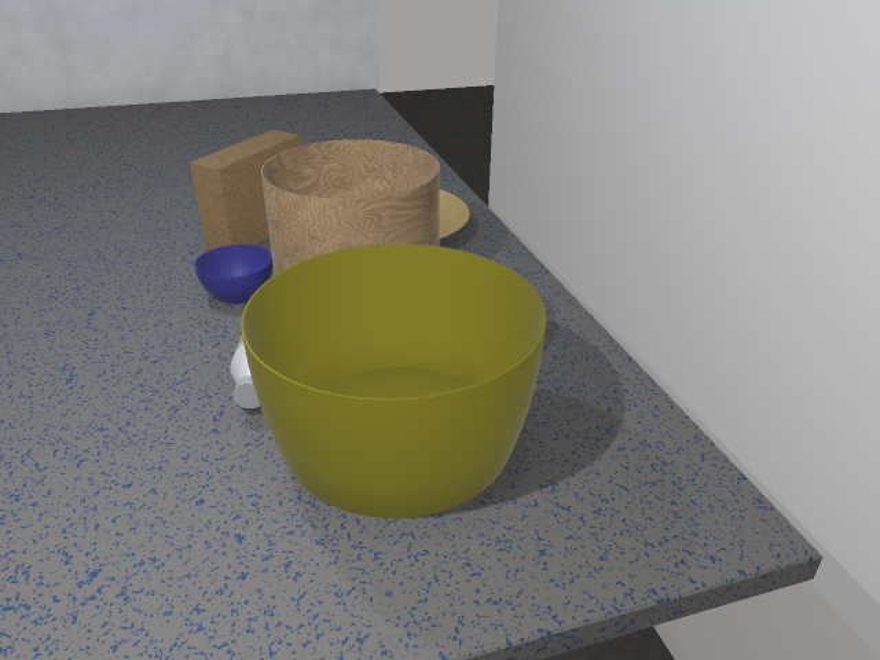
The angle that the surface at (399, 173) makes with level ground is 90°.
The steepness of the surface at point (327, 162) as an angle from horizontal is 90°.
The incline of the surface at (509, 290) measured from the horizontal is 88°.
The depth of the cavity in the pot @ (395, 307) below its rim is 14cm.
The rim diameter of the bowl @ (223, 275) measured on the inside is 9cm.
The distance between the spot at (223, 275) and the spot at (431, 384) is 35cm.
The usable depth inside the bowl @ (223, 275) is 4cm.
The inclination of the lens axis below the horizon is 32°.
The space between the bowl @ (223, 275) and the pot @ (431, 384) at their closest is 18cm.
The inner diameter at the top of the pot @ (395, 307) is 25cm.
